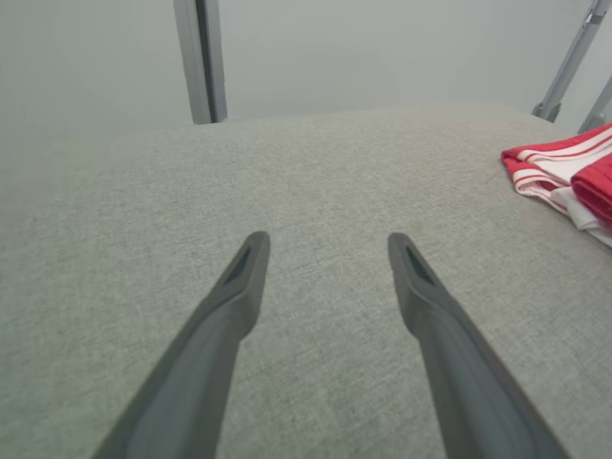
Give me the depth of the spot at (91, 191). 20.4 cm
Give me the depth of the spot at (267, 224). 18.5 cm
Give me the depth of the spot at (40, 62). 44.5 cm
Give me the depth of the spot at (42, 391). 11.7 cm
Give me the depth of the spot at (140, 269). 15.8 cm
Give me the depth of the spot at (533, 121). 36.6 cm
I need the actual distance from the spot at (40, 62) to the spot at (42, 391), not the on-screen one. 51.7 cm
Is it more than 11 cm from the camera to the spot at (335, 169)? yes
